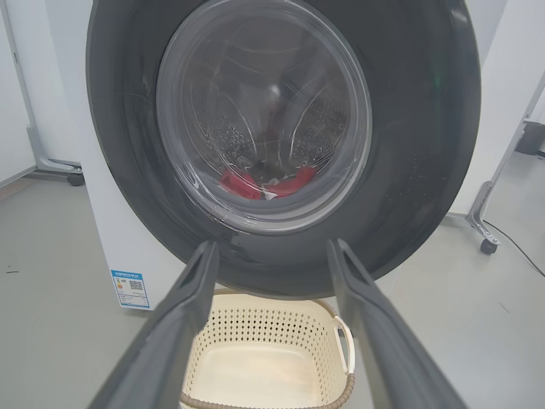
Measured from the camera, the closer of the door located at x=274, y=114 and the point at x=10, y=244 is the door located at x=274, y=114.
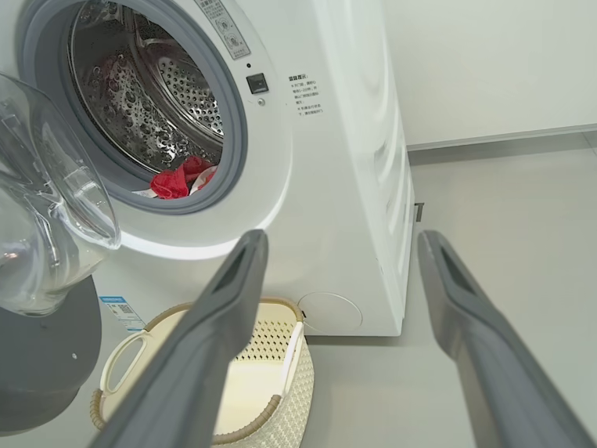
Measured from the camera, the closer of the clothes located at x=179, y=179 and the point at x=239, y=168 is the point at x=239, y=168.
